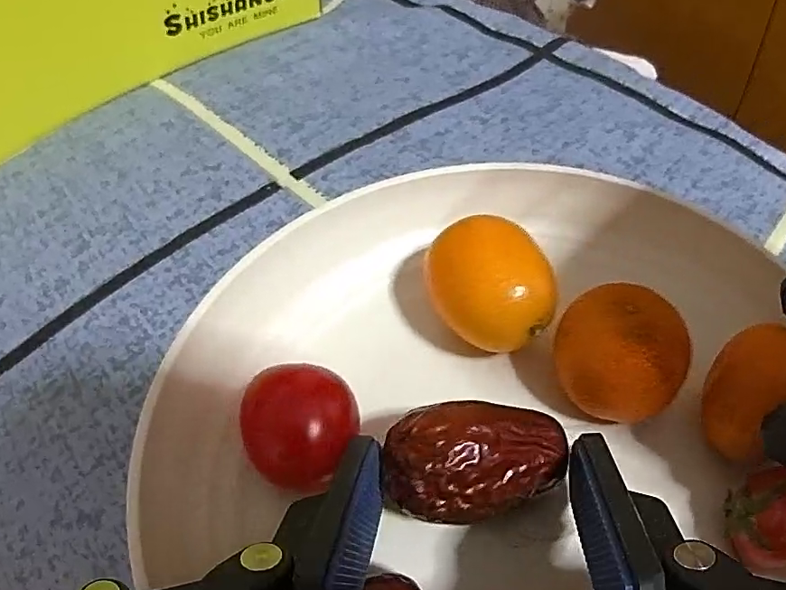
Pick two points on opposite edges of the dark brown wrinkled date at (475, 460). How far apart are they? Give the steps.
Physical size ≈ 2.5 cm
Opposite edges: (475, 401), (475, 521)
Size in pixels = 521 - 401 = 120 px
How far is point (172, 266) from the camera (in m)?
0.17
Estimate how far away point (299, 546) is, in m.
0.08
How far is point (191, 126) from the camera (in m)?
0.23
